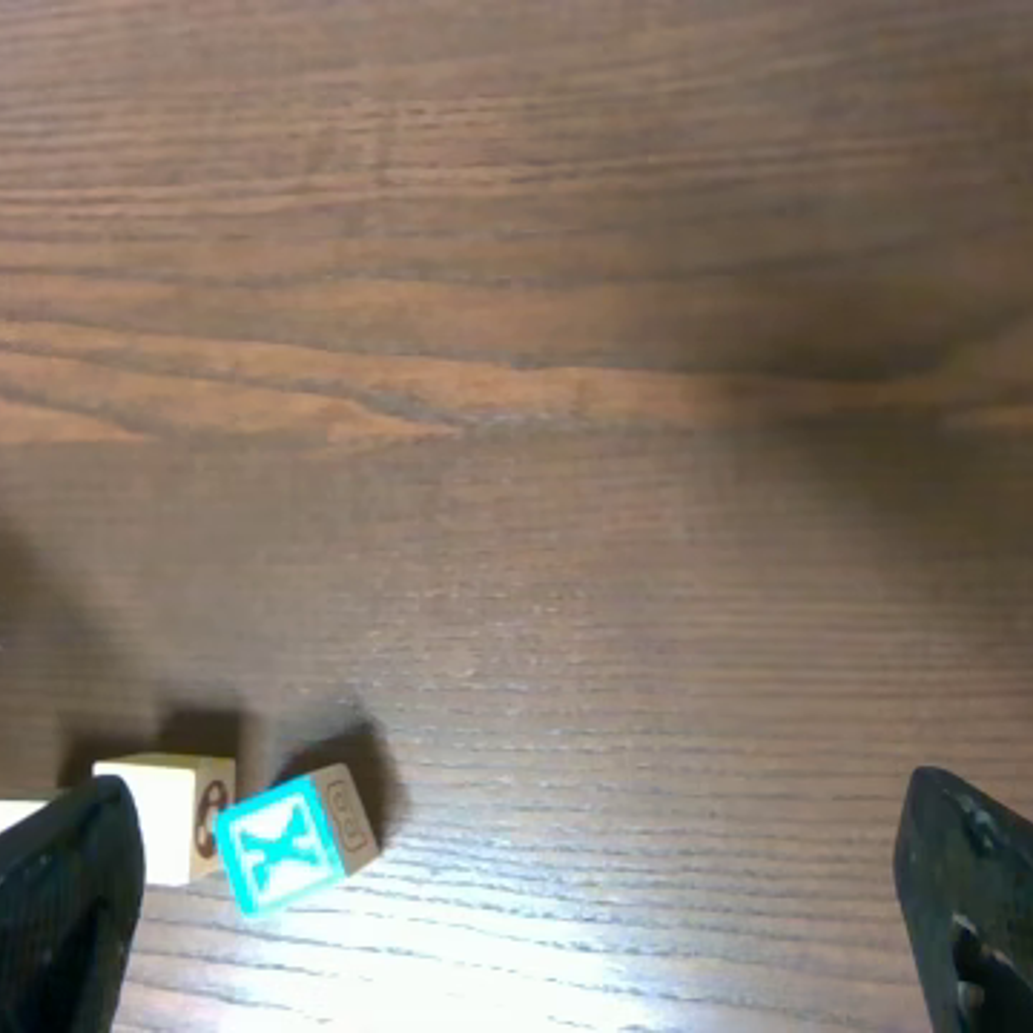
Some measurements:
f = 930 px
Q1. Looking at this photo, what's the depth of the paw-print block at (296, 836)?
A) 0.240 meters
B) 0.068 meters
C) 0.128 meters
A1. A)

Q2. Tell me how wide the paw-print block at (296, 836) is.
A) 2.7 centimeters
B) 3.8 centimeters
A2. B)

